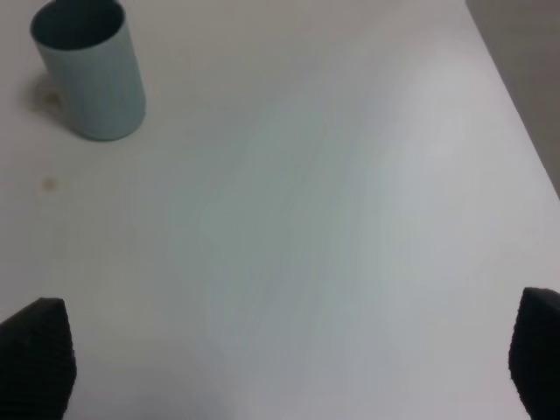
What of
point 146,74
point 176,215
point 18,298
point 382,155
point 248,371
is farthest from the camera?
point 146,74

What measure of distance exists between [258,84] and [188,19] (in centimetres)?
13.3

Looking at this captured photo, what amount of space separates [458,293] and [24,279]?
30.5cm

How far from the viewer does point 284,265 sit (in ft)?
1.257

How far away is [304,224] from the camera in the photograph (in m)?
0.406

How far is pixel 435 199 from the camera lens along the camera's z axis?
0.420m

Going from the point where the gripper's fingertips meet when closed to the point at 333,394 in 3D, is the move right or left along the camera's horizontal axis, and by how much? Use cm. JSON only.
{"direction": "right", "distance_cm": 3.0}

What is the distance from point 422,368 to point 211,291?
0.488 ft

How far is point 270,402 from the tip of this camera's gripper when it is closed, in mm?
221

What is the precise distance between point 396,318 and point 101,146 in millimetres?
283

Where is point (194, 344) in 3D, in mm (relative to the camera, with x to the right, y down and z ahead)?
(-55, 86, 347)

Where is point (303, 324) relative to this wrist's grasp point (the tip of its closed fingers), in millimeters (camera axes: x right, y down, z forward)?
(12, 44, 235)

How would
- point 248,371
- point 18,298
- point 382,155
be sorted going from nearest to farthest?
point 248,371 < point 18,298 < point 382,155

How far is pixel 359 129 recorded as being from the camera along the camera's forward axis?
47.0cm

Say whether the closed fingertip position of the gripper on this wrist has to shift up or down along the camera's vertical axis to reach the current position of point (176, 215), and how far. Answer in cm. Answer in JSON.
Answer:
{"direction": "up", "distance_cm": 2.9}

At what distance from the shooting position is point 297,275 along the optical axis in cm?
37.8

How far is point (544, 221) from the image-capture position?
1.333 feet

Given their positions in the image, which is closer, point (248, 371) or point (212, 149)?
point (248, 371)

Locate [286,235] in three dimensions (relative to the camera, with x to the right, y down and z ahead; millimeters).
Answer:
(6, 17, 399)

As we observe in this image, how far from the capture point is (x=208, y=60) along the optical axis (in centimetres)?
53.0

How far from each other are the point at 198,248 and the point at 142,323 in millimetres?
68

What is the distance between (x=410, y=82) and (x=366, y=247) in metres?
0.199

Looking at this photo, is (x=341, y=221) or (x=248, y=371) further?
(x=341, y=221)

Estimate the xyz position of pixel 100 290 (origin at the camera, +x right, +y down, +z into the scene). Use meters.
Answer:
(-0.124, 0.054, 0.371)

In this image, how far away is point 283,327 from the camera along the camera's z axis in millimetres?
353

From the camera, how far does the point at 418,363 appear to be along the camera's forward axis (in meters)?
0.338
